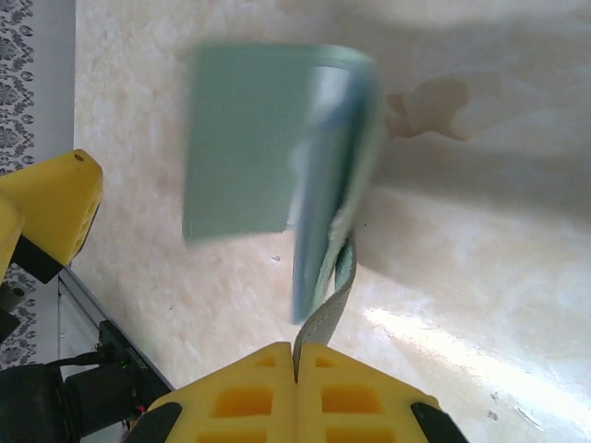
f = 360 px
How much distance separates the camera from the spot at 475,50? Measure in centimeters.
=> 15.0 cm
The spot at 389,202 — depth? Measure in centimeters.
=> 18.3 cm
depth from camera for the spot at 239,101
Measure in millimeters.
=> 137 mm
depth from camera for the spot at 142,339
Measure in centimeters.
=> 39.7 cm
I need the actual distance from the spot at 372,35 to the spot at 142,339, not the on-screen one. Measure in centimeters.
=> 37.1 cm
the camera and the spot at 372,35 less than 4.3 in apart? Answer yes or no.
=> no
